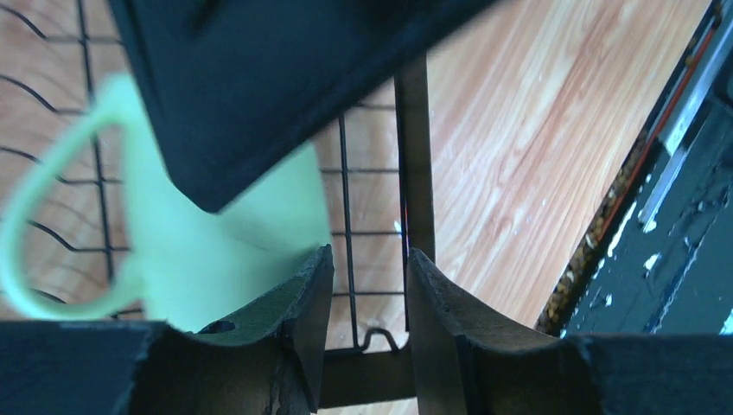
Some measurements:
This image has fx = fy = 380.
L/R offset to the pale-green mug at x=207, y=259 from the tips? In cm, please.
6.4 to the left
